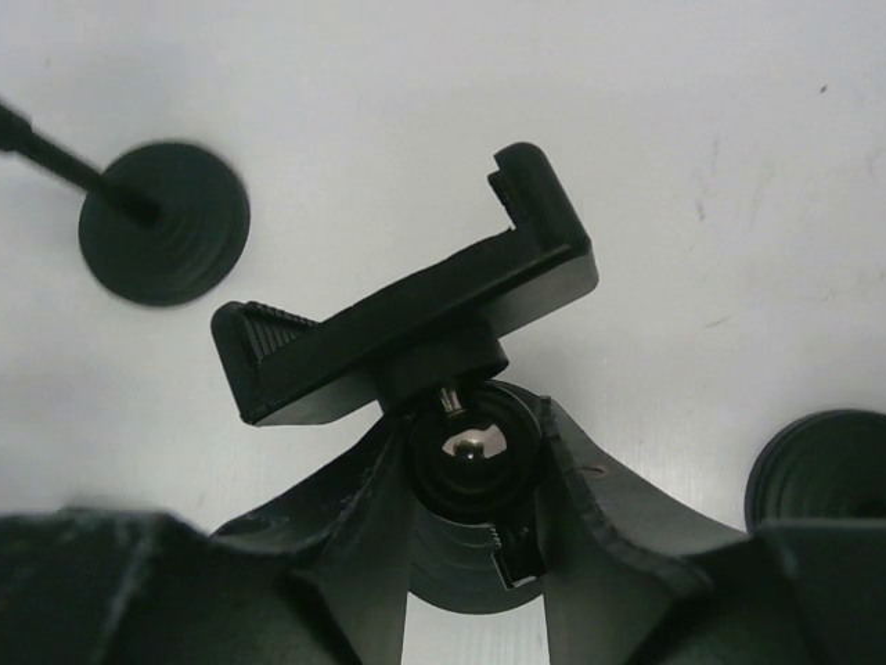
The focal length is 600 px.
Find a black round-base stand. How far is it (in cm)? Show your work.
Location: (159, 262)
Endpoints: (118, 294), (212, 154)
Size in pixels = sqrt((212 - 118)^2 + (294 - 154)^2) = 169 px
Actual size ≈ 11.0 cm
Distance = focal length * actual size / size in pixels = 600 * 11.0 / 169 = 39.1 cm
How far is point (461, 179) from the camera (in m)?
0.383
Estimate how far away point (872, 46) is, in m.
0.368
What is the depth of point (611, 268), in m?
0.360
